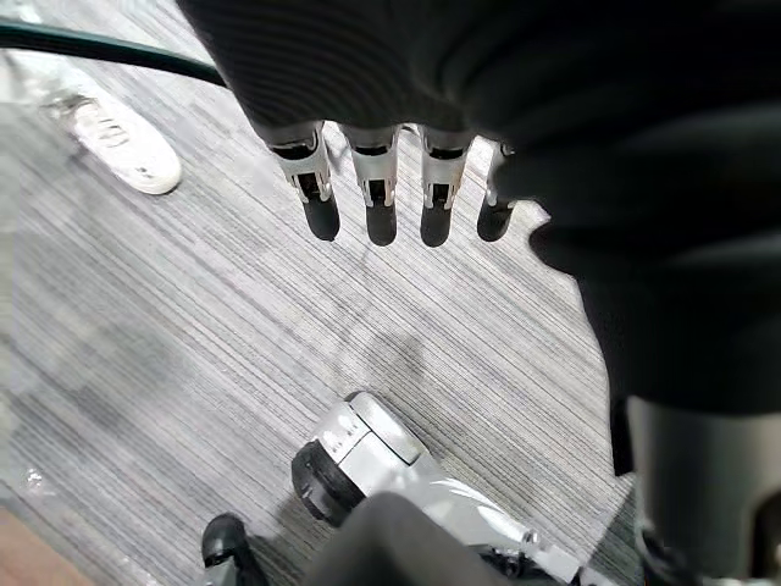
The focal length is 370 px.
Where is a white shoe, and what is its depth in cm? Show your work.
Position in the image: (137, 153)
Opposite edges: (76, 97), (173, 187)
Size in pixels = √((173 − 76)² + (187 − 97)²) = 132 px
Actual size ≈ 22.2 cm
Distance from the camera = focal length × actual size / size in pixels = 370 × 22.2 / 132 = 62.2 cm
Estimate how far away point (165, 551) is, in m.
0.518
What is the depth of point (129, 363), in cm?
55.2
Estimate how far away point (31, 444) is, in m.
0.512
